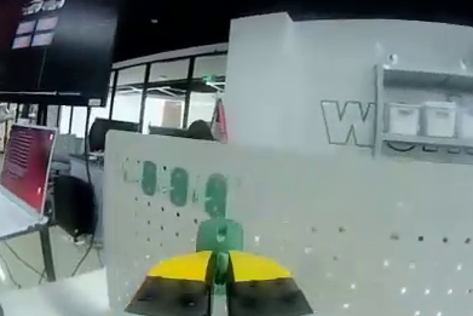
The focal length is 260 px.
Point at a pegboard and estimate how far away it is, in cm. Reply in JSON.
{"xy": [394, 246], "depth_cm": 16.3}
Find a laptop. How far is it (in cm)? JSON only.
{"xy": [13, 185], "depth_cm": 59.6}
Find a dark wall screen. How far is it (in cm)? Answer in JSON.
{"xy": [45, 34], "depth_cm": 52.0}
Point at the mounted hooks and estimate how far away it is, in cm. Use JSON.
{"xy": [177, 185], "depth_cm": 29.2}
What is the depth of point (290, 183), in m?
0.221
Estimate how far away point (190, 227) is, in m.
0.279
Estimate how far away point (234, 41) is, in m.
3.035
